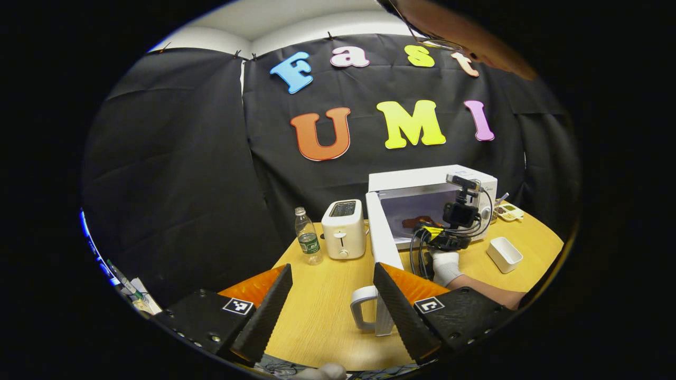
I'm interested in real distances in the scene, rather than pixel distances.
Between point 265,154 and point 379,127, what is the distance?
579mm

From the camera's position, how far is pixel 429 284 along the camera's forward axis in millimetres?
89

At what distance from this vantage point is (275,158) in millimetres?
776

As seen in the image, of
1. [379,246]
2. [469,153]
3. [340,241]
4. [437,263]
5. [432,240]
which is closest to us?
[379,246]

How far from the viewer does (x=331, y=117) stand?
0.749 meters

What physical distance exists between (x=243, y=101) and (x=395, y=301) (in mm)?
1018

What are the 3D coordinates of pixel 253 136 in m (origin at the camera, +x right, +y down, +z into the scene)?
(-0.410, -0.317, 0.736)

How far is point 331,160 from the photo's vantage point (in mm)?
795

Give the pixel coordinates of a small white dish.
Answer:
(504, 254)

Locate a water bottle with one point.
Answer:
[308, 235]

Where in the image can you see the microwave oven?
(433,203)

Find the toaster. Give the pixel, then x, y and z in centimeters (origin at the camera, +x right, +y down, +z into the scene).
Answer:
(344, 228), at (2.4, 11.6, 45.8)

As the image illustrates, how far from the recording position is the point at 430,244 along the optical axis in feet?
1.002

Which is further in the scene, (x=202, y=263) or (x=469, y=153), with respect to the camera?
(x=469, y=153)

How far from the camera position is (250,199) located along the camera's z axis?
741 mm

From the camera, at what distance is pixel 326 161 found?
31.39 inches

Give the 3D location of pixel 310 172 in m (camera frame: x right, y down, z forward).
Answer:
(-0.120, -0.105, 0.806)

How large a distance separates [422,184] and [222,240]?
31.78 inches

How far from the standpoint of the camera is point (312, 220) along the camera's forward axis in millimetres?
865

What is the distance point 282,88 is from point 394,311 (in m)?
1.011

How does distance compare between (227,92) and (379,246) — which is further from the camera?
(227,92)
